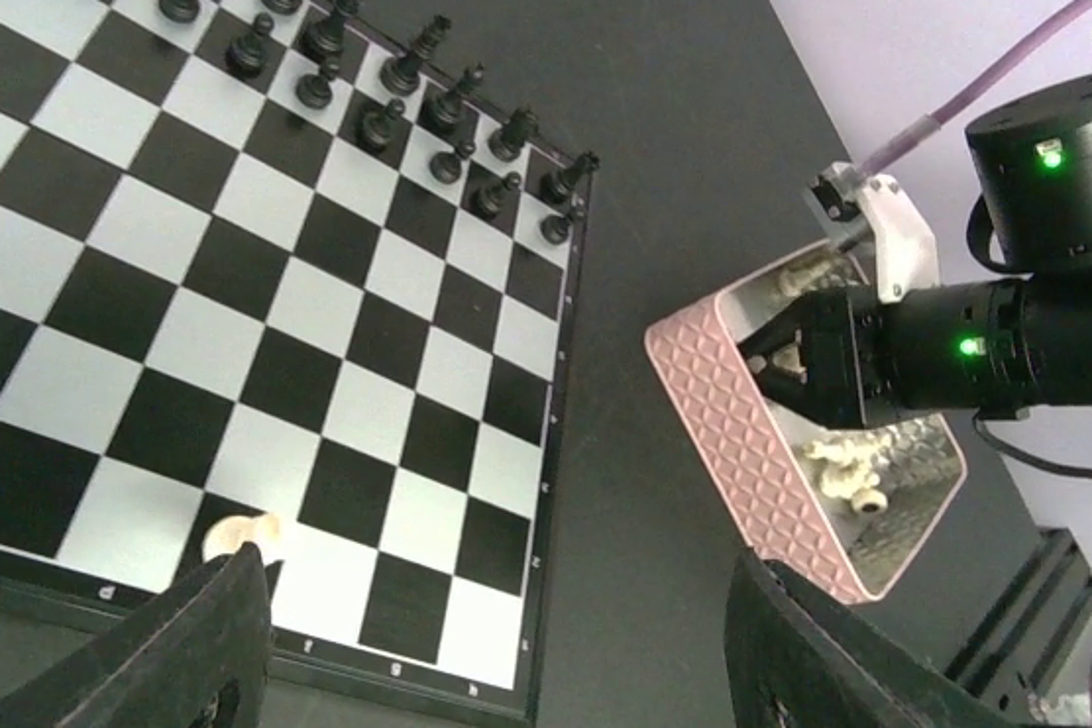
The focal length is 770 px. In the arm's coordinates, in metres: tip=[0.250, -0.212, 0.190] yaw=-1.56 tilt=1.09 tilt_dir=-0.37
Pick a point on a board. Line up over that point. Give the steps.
Board: at (163, 312)
Going straight down, the gripper lands at: (161, 684)
Offset right in the picture ~ -0.024 m
Offset up in the picture ~ 0.111 m
Picture right, in the arm's axes = (cos(yaw), sin(yaw)) = (cos(-1.56), sin(-1.56)) = (0.011, -1.000)
Picture up, in the arm's axes = (-sin(yaw), cos(yaw)) = (1.000, 0.011)
Move = offset right * picture right + offset up * picture up = -0.024 * (0.011, -1.000) + 0.111 * (1.000, 0.011) = (0.111, 0.025) m
New position = tip + move = (0.250, -0.212) + (0.111, 0.025) = (0.361, -0.187) m
Length of the move = sqrt(0.111**2 + 0.025**2) = 0.114 m
Lined up before the move (within 0.02 m)? 0.114 >= 0.02, so no
